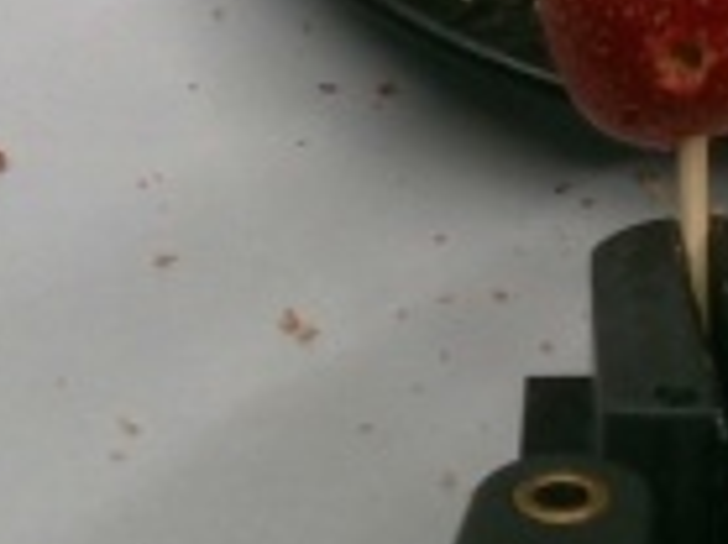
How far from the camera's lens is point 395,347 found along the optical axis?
0.156m

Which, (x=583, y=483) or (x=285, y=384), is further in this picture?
(x=285, y=384)

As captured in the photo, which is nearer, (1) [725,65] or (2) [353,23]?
(1) [725,65]

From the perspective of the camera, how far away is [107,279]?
0.542 ft

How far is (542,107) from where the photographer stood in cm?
18.1

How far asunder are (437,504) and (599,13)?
0.245ft

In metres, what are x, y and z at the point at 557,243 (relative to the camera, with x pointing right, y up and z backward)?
(0.029, 0.004, -0.165)

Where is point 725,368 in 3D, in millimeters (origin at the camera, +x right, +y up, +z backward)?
(28, -8, -85)

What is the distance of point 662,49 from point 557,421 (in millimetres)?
30

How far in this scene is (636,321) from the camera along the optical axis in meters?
0.087

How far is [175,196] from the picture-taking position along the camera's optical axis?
174mm

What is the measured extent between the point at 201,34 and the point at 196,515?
85 millimetres

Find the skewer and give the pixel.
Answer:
(693, 185)

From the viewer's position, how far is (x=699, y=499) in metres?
0.076

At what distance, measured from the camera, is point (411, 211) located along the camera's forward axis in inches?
6.69

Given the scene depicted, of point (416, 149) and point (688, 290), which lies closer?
point (688, 290)

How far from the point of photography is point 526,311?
0.519 feet

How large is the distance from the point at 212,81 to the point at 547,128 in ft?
0.177
